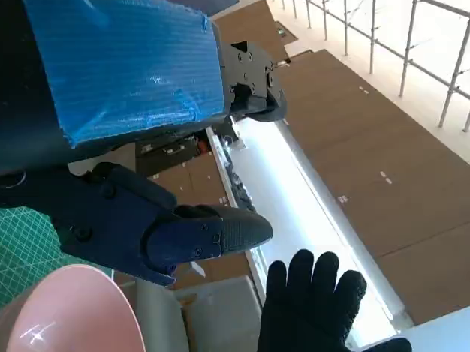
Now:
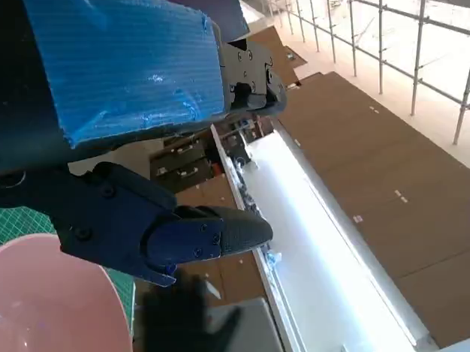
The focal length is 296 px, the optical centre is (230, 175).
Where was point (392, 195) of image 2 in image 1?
[377, 176]
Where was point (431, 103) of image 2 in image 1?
[419, 84]
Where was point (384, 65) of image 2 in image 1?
[375, 44]
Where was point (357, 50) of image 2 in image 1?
[348, 28]
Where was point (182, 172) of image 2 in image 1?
[168, 149]
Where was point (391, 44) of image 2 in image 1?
[383, 23]
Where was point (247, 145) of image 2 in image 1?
[234, 123]
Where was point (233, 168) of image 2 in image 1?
[220, 146]
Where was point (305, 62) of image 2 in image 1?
[296, 39]
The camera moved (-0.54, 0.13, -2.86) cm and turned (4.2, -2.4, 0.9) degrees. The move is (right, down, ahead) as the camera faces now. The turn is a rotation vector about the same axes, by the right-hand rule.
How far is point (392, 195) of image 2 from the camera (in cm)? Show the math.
In image 1: (377, 176)
Lens distortion: small
Corrected for the turn = (377, 176) rotated by (-4.2, 2.4, -0.9) degrees = (393, 196)
Parallax in x = 393 - 392 = 1 px, too small to triangulate
Estimated depth ≈ 211.4 cm
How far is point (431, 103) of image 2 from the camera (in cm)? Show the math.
In image 1: (419, 84)
Lens distortion: small
Corrected for the turn = (419, 84) rotated by (-4.2, 2.4, -0.9) degrees = (432, 102)
Parallax in x = 432 - 431 = 1 px, too small to triangulate
Estimated depth ≈ 305.2 cm
